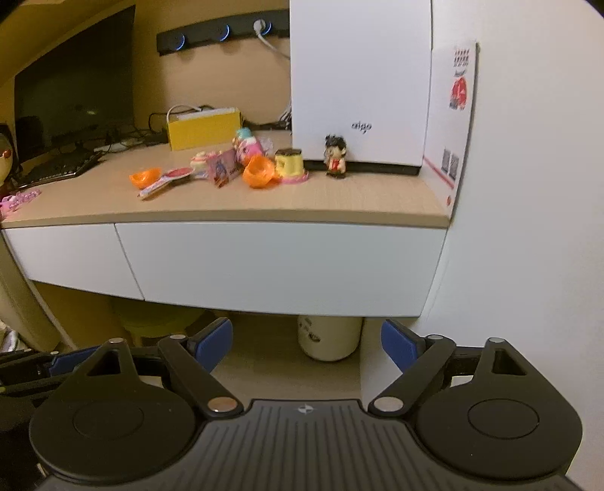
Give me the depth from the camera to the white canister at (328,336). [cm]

101.1 cm

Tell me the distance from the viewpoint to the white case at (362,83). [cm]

37.3 cm

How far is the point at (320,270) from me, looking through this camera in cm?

38.9 cm

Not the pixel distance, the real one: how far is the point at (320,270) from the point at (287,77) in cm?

69.1 cm

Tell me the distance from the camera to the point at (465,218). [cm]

29.1 cm

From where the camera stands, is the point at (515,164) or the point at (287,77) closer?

The point at (515,164)

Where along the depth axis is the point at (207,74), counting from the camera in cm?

76.1 cm

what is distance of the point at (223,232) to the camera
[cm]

36.7 cm

